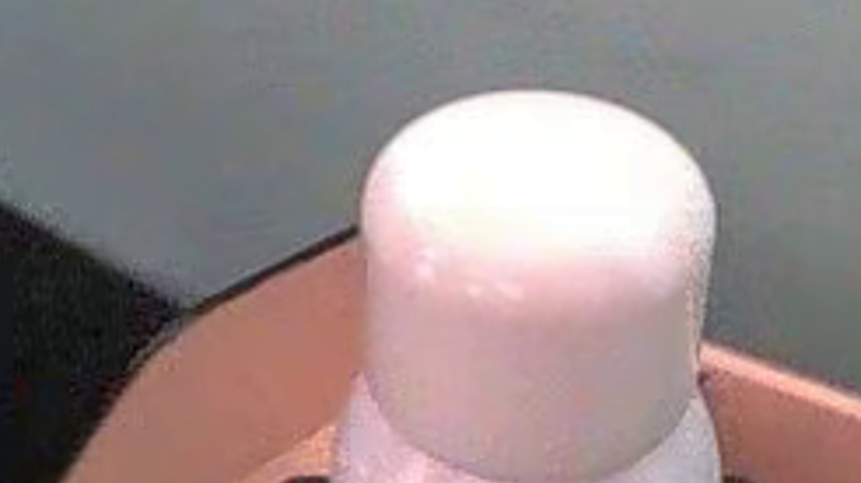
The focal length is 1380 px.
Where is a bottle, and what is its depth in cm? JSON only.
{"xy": [526, 449], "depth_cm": 12.3}
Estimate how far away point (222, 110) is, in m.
0.583
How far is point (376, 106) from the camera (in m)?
0.515
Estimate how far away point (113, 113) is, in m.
0.645
